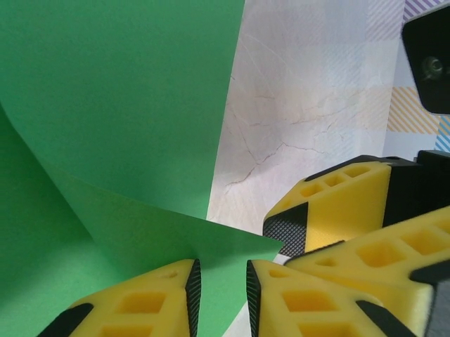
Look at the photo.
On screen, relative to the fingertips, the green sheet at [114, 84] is higher.
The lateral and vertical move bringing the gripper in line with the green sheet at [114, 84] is 3.9 cm to the left and 5.6 cm up.
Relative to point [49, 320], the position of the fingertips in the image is higher.
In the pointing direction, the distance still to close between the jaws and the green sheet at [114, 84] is 3.4 cm.
